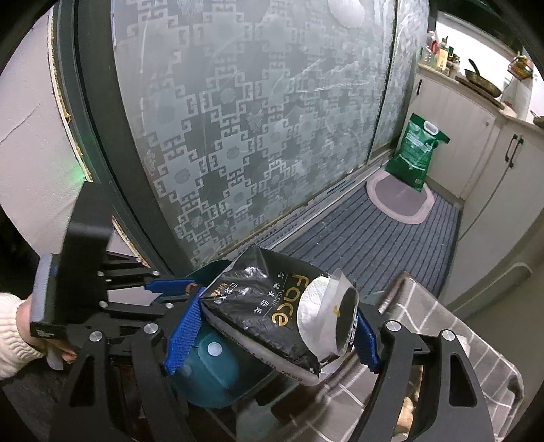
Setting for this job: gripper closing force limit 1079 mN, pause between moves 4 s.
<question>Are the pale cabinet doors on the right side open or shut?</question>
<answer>The cabinet doors are shut.</answer>
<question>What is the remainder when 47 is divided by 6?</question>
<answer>The remainder is 5</answer>
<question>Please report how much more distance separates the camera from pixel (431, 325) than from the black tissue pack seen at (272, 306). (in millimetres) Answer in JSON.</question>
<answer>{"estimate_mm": 38}</answer>
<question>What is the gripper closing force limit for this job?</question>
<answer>1079 mN</answer>
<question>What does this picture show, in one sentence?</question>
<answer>It shows a gripper holding a glossy dark packet beside a cloth-covered table in a kitchen area.</answer>
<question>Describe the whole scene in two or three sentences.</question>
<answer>A gripper with blue and black parts holds a shiny black packet with gold lettering and a white patch in a home kitchen area. A table with a checked cloth is at the lower right, and pale cabinets with a pan and bottles on top stand behind it. A large grey patterned panel fills much of the upper part of the view, and a green packet is visible further back.</answer>
